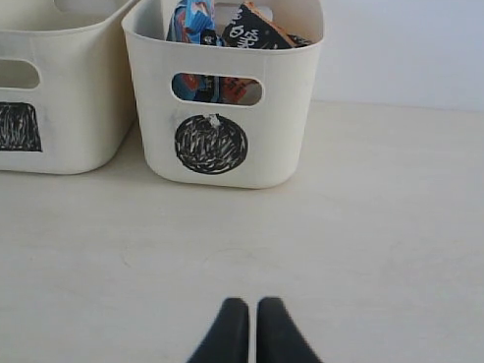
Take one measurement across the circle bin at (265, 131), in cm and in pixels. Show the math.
Real span ≈ 15.7 cm
Opposite edges: (134, 87), (312, 87)
Span in pixels = 312 - 134 = 178 px
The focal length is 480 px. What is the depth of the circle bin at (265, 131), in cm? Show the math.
Distance from the camera = focal length × real span / span in pixels = 480 × 15.7 / 178 = 42.3 cm
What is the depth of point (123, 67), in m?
0.52
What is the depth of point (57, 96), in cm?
43.5
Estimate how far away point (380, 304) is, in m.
0.36
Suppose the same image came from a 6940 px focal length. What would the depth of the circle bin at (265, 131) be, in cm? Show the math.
Distance from the camera = focal length × real span / span in pixels = 6940 × 15.7 / 178 = 612.1 cm
